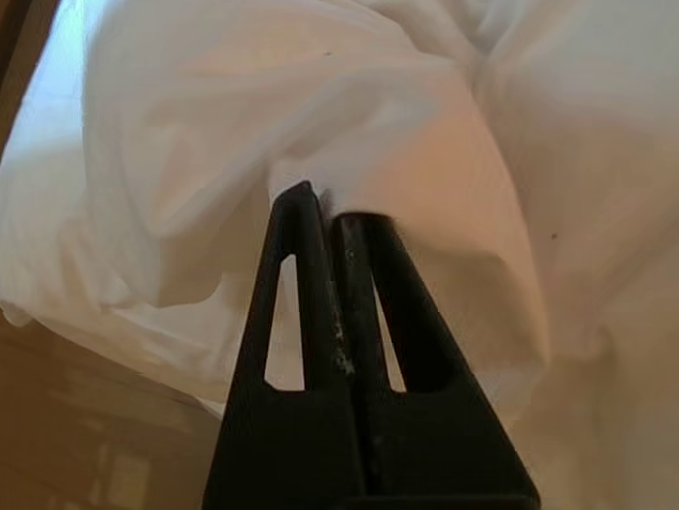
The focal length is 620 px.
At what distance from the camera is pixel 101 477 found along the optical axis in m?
1.066

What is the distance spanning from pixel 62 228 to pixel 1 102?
3.017ft

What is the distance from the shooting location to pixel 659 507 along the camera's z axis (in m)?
0.301

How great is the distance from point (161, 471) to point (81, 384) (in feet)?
0.732

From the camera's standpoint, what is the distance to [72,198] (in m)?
0.441

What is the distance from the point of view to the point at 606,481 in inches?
12.22

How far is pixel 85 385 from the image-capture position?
1104mm

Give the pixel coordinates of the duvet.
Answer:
(340, 100)

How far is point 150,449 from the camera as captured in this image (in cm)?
105.3

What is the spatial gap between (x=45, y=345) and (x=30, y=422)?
14.4 centimetres

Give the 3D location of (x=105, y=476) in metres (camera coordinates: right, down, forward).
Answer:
(-0.410, 0.385, 1.064)

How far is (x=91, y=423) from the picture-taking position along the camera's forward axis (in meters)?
1.089

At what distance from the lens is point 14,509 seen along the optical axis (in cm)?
109.6

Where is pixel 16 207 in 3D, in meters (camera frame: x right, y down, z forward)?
(-0.257, -0.038, 0.471)
